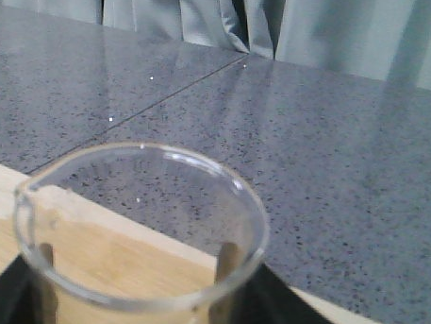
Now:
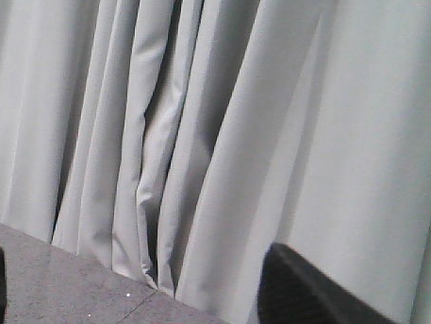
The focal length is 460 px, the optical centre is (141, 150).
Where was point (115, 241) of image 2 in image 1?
[184, 0]
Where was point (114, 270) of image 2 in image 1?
[186, 40]
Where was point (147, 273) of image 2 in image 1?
[232, 31]
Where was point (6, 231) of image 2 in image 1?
[44, 17]
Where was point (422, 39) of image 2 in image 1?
out of view
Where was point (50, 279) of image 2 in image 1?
[98, 51]
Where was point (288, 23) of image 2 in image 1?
out of view
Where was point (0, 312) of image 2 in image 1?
on the gripper
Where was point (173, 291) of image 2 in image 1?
[271, 50]
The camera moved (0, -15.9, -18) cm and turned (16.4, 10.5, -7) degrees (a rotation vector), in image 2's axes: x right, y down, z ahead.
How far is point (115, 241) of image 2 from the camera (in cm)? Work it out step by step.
Same point in image 1: (184, 0)
Lens distortion: small
Without the rotation = (184, 0) rotated by (-16.4, -10.5, 7) degrees = (108, 138)
Disparity in y = 138 − 241 = -103 px
Pixels from centre = 138 − 150 = -12 px
Depth = (focal length × move down − pixels from centre × move ahead) / disparity = (460 × (-15.9) − (-12) × (-18)) / (-103) = (-7314 − 216) / (-103) = -7530 / (-103) = 73.1 cm
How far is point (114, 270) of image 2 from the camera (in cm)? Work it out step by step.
Same point in image 1: (186, 40)
Lens distortion: small
Without the rotation = (186, 40) rotated by (-16.4, -10.5, 7) degrees = (106, 175)
Disparity in y = 175 − 270 = -95 px
Pixels from centre = 175 − 150 = 25 px
Depth = (focal length × move down − pixels from centre × move ahead) / disparity = (460 × (-15.9) − 25 × (-18)) / (-95) = (-7314 − (-450)) / (-95) = -6864 / (-95) = 72.3 cm
